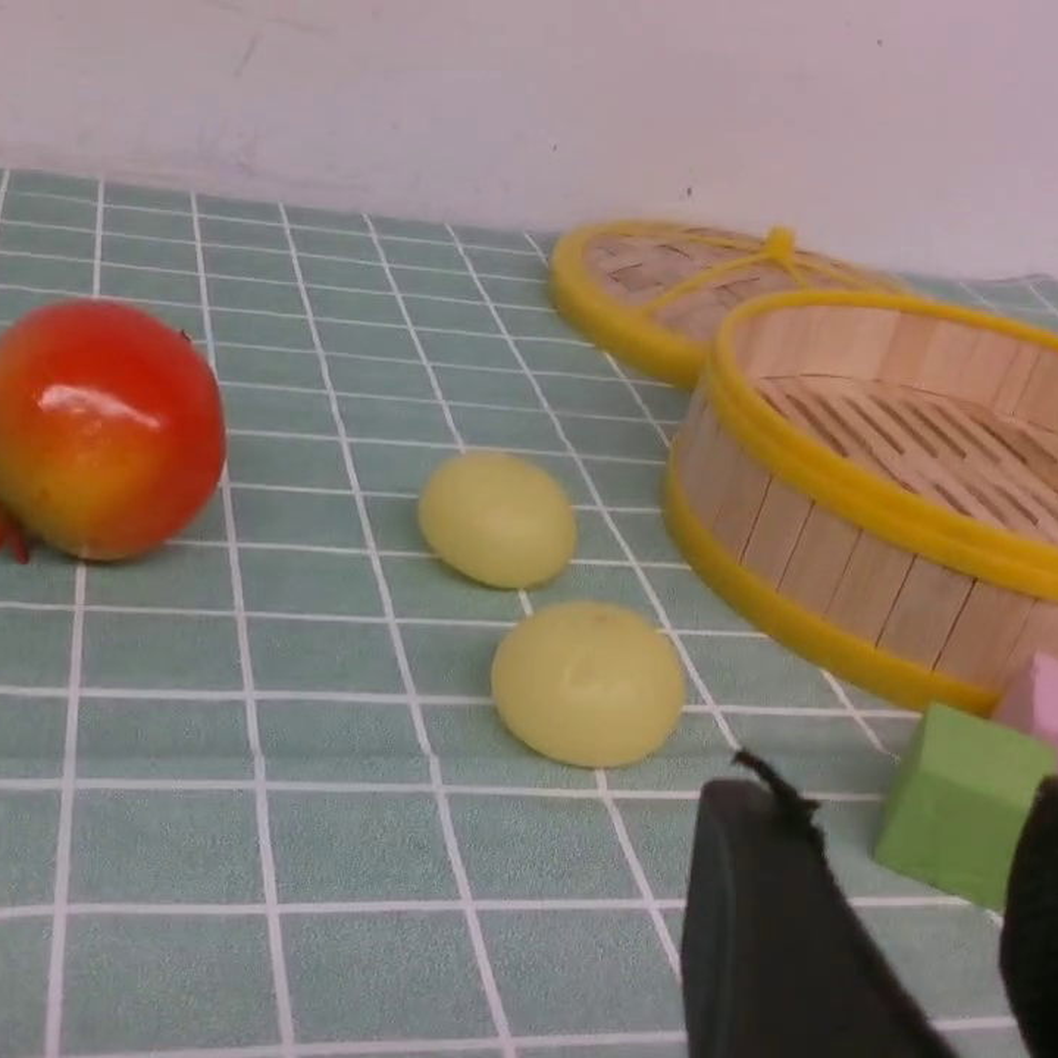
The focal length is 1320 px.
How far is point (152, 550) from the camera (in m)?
0.437
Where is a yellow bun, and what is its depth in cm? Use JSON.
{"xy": [497, 523], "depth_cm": 44.1}
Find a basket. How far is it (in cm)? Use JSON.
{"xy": [1046, 465], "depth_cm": 55.4}
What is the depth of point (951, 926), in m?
0.357
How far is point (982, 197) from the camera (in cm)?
83.7
